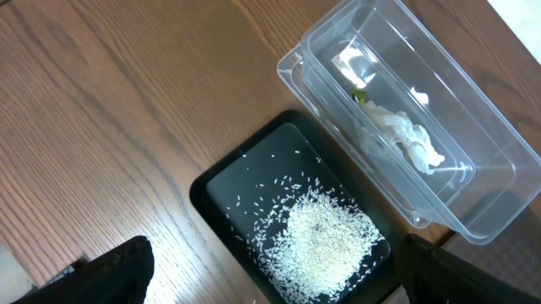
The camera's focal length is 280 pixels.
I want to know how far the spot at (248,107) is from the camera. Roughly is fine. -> Around 0.40 metres
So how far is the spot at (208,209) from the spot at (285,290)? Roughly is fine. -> Around 0.15 metres
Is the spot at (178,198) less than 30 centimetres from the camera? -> No
